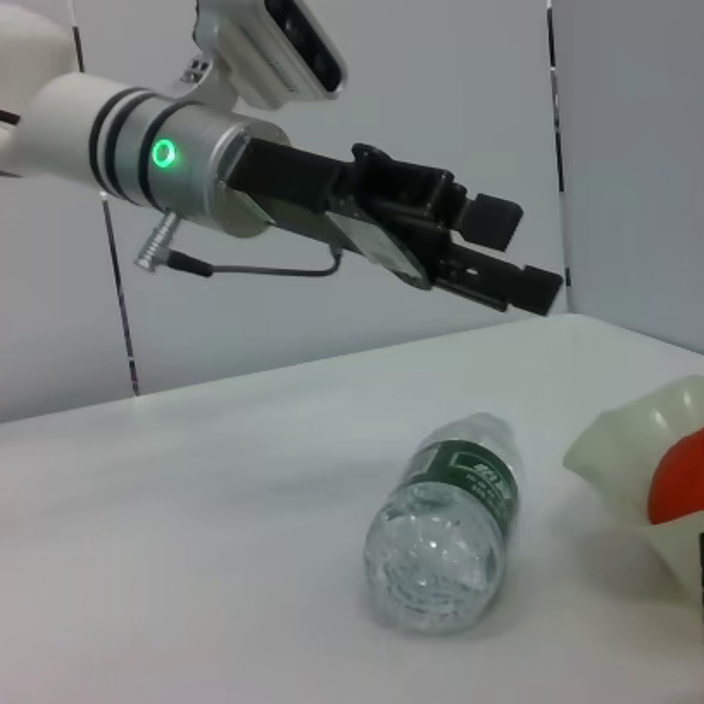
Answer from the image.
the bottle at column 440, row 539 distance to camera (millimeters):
438
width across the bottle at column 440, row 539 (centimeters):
5.9
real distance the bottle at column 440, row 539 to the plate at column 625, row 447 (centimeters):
12.3
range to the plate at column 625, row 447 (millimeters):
515
